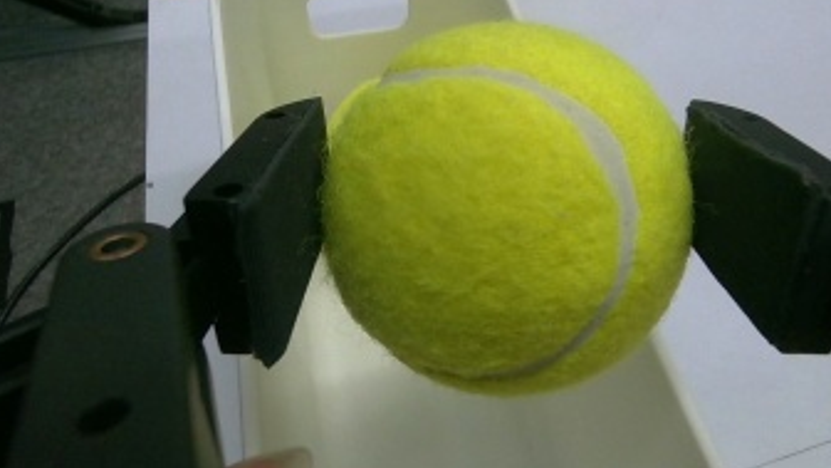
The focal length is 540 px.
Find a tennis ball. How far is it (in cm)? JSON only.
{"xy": [508, 189], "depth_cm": 8.3}
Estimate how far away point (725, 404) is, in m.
0.211
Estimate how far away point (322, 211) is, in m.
0.103
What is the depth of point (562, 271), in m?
0.084
